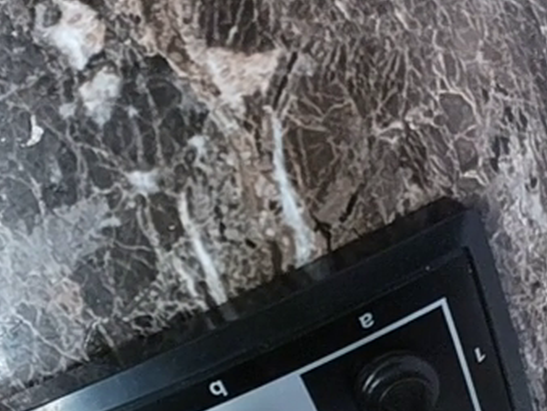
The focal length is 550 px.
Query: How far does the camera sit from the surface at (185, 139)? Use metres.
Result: 0.11
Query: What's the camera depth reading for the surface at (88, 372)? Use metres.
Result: 0.11
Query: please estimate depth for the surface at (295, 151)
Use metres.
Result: 0.11
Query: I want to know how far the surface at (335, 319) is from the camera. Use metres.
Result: 0.10
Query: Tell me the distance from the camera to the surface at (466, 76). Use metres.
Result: 0.12
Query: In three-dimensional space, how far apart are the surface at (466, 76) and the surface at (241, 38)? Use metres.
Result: 0.05
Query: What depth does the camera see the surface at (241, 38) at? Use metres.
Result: 0.11
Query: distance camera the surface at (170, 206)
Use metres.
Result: 0.11
